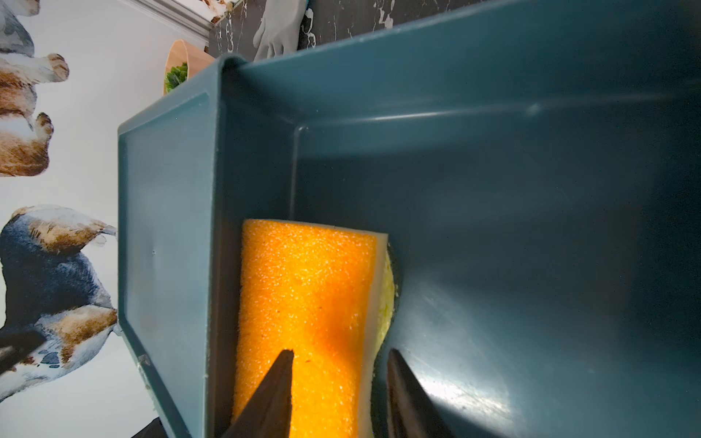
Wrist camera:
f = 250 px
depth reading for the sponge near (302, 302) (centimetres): 10.0
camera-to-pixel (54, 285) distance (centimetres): 50.0
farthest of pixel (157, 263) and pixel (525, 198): pixel (157, 263)
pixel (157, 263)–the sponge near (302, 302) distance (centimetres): 12.1
